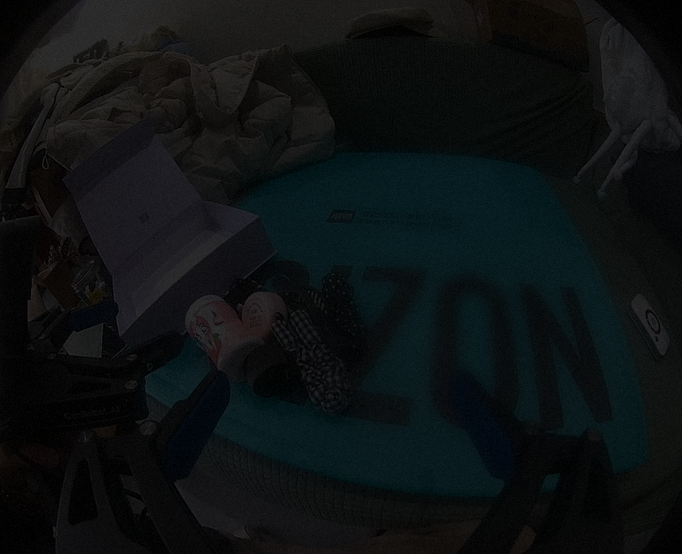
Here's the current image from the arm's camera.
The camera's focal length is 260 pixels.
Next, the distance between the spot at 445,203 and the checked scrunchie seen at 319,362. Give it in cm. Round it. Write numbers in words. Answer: thirty-three centimetres
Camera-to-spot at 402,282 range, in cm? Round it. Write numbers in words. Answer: twenty-eight centimetres
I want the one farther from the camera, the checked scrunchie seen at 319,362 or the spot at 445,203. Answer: the spot at 445,203
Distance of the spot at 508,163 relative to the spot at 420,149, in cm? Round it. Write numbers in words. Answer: twenty-two centimetres
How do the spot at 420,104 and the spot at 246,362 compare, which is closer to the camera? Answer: the spot at 246,362
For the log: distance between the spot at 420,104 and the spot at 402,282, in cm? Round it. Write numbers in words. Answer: fifty centimetres
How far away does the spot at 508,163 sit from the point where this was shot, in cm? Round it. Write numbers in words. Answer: forty-four centimetres
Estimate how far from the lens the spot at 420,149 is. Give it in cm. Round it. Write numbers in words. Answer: fifty-six centimetres
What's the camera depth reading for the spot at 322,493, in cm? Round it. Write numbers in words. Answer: seventeen centimetres
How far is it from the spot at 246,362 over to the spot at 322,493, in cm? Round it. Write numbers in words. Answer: thirteen centimetres
